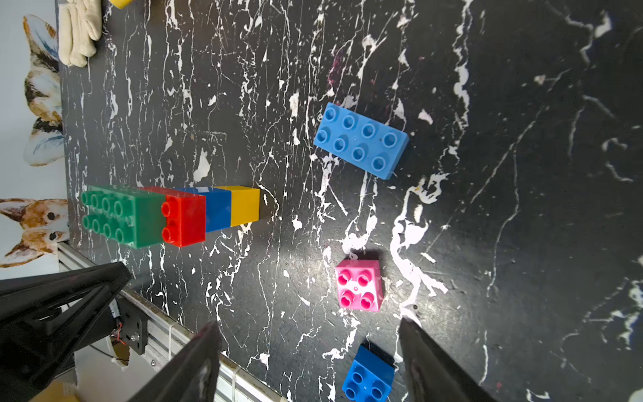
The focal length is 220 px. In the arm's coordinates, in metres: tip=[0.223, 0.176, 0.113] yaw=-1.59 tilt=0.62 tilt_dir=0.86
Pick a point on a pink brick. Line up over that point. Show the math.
Pink brick: at (359, 285)
Going straight down, the gripper lands at: (367, 268)
Error right in the image ≈ -0.006 m
Error up in the image ≈ -0.013 m
Image right, in the arm's axes = (cos(yaw), sin(yaw)) = (cos(-1.59), sin(-1.59)) = (-0.019, -1.000)
Image up, in the arm's axes = (-sin(yaw), cos(yaw)) = (1.000, -0.019)
Move = error right × image right + error up × image up = -0.006 × (-0.019, -1.000) + (-0.013) × (1.000, -0.019) = (-0.013, 0.006) m
Goal = tip + move = (0.223, 0.176) + (-0.013, 0.006) = (0.210, 0.182) m
Length of the move = √((-0.013)² + 0.006²) = 0.014 m
Lined up to begin with (within 0.02 m)? 0.014 < 0.02, so yes
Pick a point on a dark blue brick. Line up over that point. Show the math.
Dark blue brick: at (369, 376)
Going straight down, the gripper lands at: (367, 268)
Error right in the image ≈ 0.004 m
Error up in the image ≈ -0.081 m
Image right, in the arm's axes = (cos(yaw), sin(yaw)) = (cos(-1.59), sin(-1.59)) = (-0.019, -1.000)
Image up, in the arm's axes = (-sin(yaw), cos(yaw)) = (1.000, -0.019)
Move = error right × image right + error up × image up = 0.004 × (-0.019, -1.000) + (-0.081) × (1.000, -0.019) = (-0.081, -0.002) m
Goal = tip + move = (0.223, 0.176) + (-0.081, -0.002) = (0.142, 0.174) m
Length of the move = √((-0.081)² + (-0.002)²) = 0.081 m
Lined up to begin with (within 0.02 m)? 0.081 ≥ 0.02, so no
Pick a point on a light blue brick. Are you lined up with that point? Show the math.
Light blue brick: at (362, 141)
Going straight down, the gripper lands at: (367, 268)
Error right in the image ≈ -0.005 m
Error up in the image ≈ 0.087 m
Image right, in the arm's axes = (cos(yaw), sin(yaw)) = (cos(-1.59), sin(-1.59)) = (-0.019, -1.000)
Image up, in the arm's axes = (-sin(yaw), cos(yaw)) = (1.000, -0.019)
Move = error right × image right + error up × image up = -0.005 × (-0.019, -1.000) + 0.087 × (1.000, -0.019) = (0.087, 0.003) m
Goal = tip + move = (0.223, 0.176) + (0.087, 0.003) = (0.310, 0.179) m
Length of the move = √(0.087² + 0.003²) = 0.087 m
Lined up (within 0.02 m)? 0.087 ≥ 0.02, so no
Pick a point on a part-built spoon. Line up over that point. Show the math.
Part-built spoon: at (169, 215)
Going straight down, the gripper lands at: (367, 268)
Error right in the image ≈ -0.111 m
Error up in the image ≈ 0.039 m
Image right, in the arm's axes = (cos(yaw), sin(yaw)) = (cos(-1.59), sin(-1.59)) = (-0.019, -1.000)
Image up, in the arm's axes = (-sin(yaw), cos(yaw)) = (1.000, -0.019)
Move = error right × image right + error up × image up = -0.111 × (-0.019, -1.000) + 0.039 × (1.000, -0.019) = (0.041, 0.110) m
Goal = tip + move = (0.223, 0.176) + (0.041, 0.110) = (0.264, 0.286) m
Length of the move = √(0.041² + 0.110²) = 0.117 m
Lined up to begin with (within 0.02 m)? 0.117 ≥ 0.02, so no
